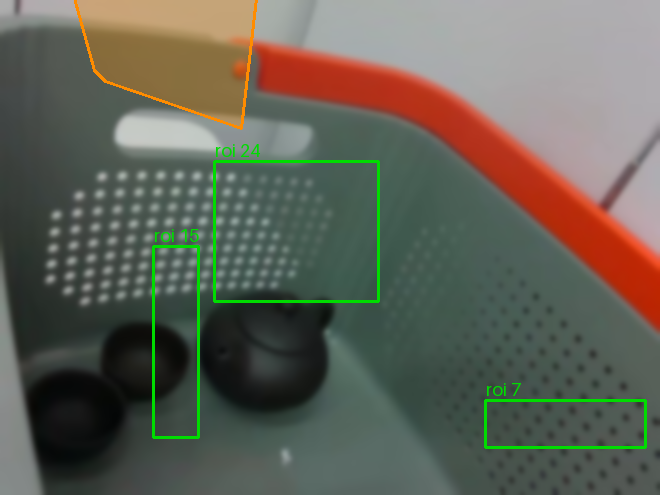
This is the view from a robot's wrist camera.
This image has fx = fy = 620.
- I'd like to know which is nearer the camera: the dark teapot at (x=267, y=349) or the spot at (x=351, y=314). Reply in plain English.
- The closer one is the dark teapot at (x=267, y=349).
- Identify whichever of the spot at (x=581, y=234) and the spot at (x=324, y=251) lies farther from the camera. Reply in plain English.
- That would be the spot at (x=324, y=251).
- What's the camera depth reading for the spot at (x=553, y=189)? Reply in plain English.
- The spot at (x=553, y=189) sits about 32 cm away.
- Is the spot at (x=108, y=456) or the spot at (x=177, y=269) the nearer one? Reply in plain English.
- The spot at (x=108, y=456) sits closer.
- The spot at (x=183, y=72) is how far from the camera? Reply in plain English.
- That's 29 cm.
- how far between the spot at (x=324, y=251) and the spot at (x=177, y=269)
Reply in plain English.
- Around 10 cm.
